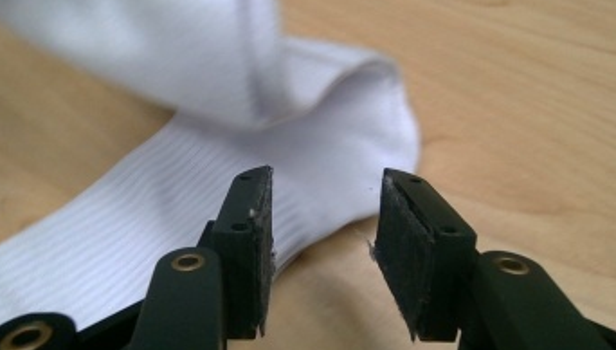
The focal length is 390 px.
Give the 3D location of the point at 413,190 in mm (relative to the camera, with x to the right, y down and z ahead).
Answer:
(24, 3, 89)

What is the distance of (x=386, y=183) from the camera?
9.8cm

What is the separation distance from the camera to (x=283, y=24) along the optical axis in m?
0.197

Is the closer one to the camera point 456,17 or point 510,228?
point 510,228

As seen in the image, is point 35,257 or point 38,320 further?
point 35,257

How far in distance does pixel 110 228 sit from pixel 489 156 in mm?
146

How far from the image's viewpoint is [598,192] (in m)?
0.148

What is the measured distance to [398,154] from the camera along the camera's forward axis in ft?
0.486

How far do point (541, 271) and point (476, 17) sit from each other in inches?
6.60

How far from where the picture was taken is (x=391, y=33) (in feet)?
0.636

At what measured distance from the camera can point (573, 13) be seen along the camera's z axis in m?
0.202

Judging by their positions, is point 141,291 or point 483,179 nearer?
point 141,291

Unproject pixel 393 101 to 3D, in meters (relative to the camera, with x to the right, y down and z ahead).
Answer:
(0.034, -0.029, 0.160)

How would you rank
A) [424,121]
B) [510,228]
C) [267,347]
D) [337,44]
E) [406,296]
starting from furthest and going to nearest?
[337,44] > [424,121] > [510,228] > [267,347] > [406,296]

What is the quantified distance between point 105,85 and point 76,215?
66mm

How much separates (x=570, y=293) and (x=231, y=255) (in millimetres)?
117

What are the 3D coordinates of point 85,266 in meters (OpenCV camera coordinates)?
(-0.077, 0.032, 0.132)

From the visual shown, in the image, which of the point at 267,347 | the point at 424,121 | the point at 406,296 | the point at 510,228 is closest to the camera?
the point at 406,296

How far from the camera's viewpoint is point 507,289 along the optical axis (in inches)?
2.51

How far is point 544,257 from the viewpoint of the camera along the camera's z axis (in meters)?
0.135

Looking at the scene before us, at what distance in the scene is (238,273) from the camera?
7.4 centimetres

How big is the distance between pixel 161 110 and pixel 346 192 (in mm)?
89

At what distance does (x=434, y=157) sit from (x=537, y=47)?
0.280 feet
